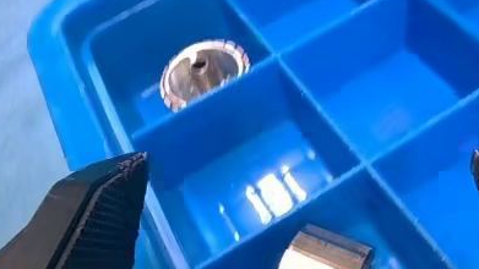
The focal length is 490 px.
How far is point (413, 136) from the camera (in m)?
0.14
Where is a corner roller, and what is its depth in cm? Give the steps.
Pixel: (202, 70)
Edge pixels: (160, 91), (238, 46)
Size in the image = √((238 - 160)² + (91 - 46)²) = 90 px
Physical size ≈ 3.2 cm
Distance from the camera = focal length · physical size / size in the image = 490 · 3.2 / 90 = 17.4 cm
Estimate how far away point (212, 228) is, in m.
0.17
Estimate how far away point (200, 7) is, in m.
0.18
